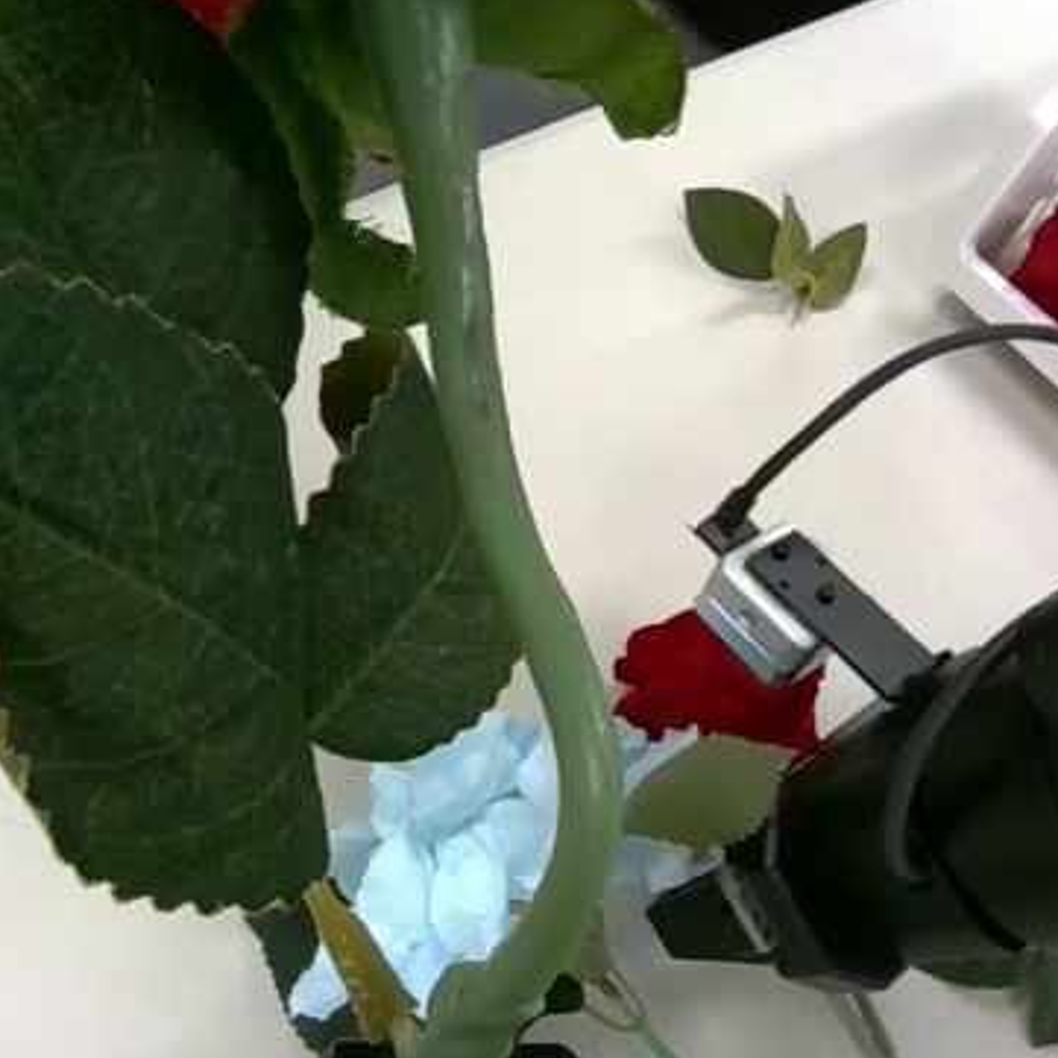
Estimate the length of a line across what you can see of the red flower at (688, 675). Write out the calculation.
True size ≈ 7.8 cm
Edges: (616, 668), (817, 688)
Size in pixels = √((817 - 616)² + (688 - 668)²) = 202 px
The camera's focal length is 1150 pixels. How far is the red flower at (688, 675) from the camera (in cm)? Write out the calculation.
Depth = focal length × true size / size in pixels = 1150 × 7.8 / 202 = 44.4 cm
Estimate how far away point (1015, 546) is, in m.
0.576
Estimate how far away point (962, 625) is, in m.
0.542
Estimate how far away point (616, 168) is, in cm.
67.1
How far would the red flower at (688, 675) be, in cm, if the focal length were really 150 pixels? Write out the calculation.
Depth = focal length × true size / size in pixels = 150 × 7.8 / 202 = 5.8 cm
